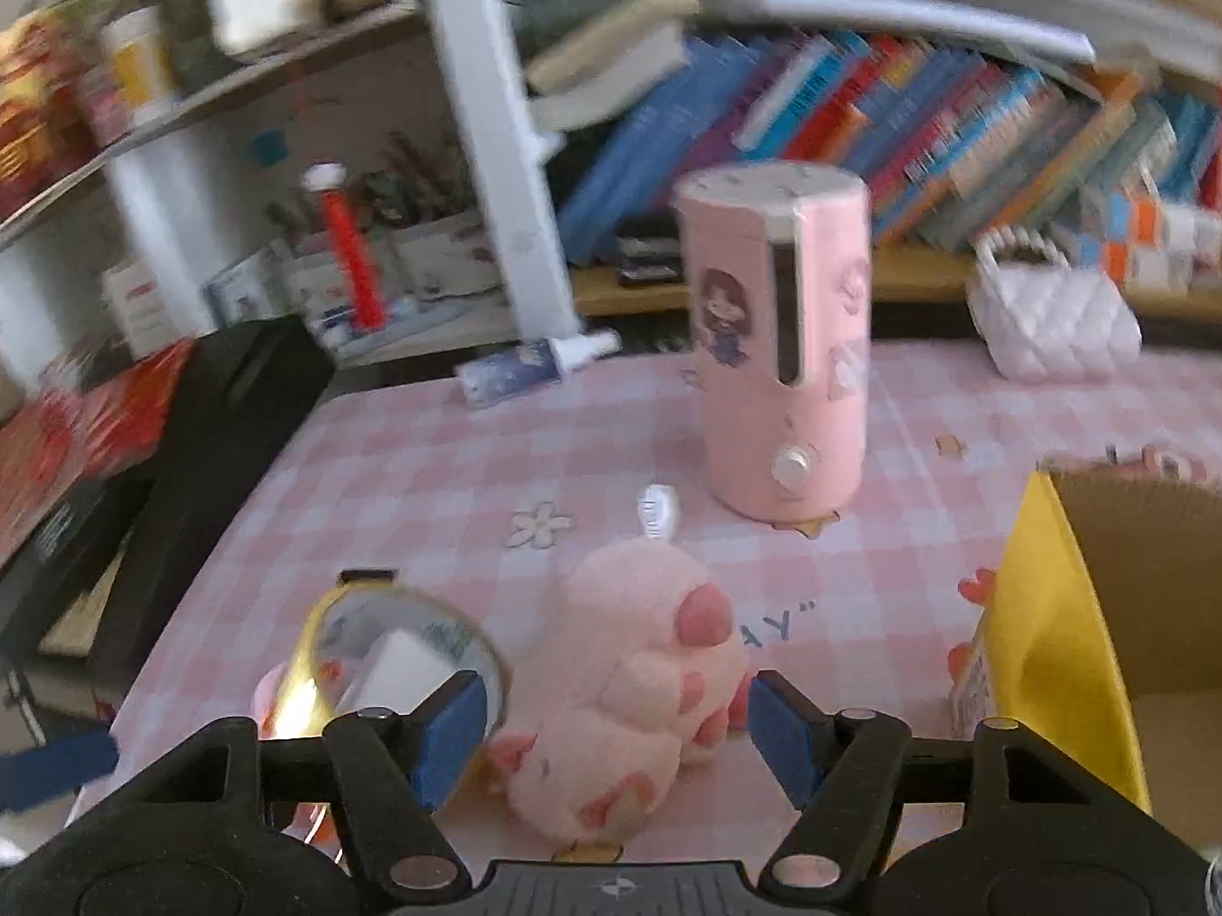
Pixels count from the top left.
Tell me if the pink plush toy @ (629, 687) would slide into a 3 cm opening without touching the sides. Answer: No.
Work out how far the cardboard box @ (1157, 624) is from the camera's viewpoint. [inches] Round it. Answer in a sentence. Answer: In this image, the depth of the cardboard box @ (1157, 624) is roughly 7 in.
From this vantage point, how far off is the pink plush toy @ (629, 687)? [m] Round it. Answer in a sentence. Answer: The range from the camera to the pink plush toy @ (629, 687) is 0.19 m.
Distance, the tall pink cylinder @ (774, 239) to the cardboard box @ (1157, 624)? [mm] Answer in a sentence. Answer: Measured in 3D, the distance from the tall pink cylinder @ (774, 239) to the cardboard box @ (1157, 624) is 205 mm.
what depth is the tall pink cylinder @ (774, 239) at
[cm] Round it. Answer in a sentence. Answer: The z-distance from the camera to the tall pink cylinder @ (774, 239) is 22 cm.
